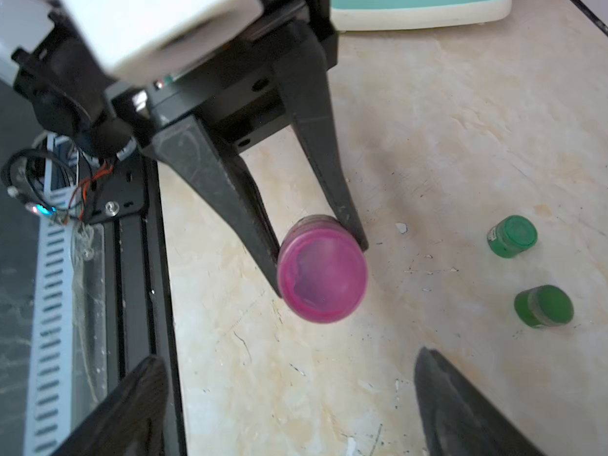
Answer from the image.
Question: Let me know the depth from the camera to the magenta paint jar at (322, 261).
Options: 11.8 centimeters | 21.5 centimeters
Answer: 11.8 centimeters

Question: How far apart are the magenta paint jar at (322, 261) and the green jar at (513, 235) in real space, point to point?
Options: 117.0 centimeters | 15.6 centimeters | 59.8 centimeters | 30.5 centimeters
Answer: 30.5 centimeters

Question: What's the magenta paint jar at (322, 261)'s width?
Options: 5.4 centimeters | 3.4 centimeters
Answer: 3.4 centimeters

